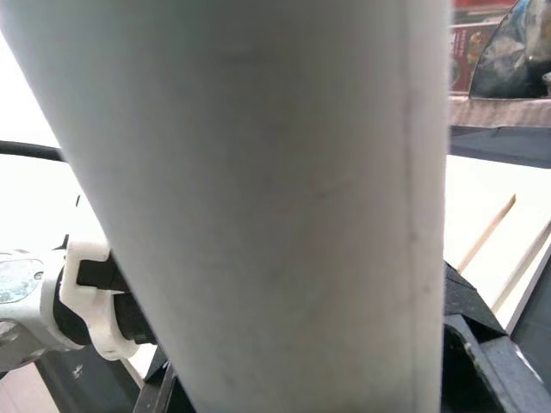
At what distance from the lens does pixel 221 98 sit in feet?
0.13

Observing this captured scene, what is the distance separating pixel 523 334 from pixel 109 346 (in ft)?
1.02

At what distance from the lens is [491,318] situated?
68 millimetres

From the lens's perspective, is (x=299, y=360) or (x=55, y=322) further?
(x=55, y=322)

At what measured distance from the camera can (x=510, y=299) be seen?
0.31 metres

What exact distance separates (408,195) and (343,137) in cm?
1.4

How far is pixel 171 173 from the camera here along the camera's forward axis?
4.5cm

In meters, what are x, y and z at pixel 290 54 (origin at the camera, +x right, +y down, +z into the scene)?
(0.002, -0.017, 0.040)

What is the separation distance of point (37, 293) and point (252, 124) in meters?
0.22

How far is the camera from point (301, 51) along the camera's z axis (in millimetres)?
40

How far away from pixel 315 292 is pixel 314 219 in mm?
12

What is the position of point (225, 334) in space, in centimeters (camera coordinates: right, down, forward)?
(-0.8, 2.2, 5.7)

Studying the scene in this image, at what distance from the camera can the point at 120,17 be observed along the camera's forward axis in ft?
0.12

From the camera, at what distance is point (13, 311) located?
0.20 m

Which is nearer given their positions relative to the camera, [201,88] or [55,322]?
[201,88]

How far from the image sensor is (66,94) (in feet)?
0.15

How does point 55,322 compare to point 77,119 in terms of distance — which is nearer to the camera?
point 77,119

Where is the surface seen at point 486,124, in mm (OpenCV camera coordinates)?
(438, -162, 721)

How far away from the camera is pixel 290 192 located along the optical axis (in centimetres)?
4.5

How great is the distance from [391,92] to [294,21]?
0.050 feet
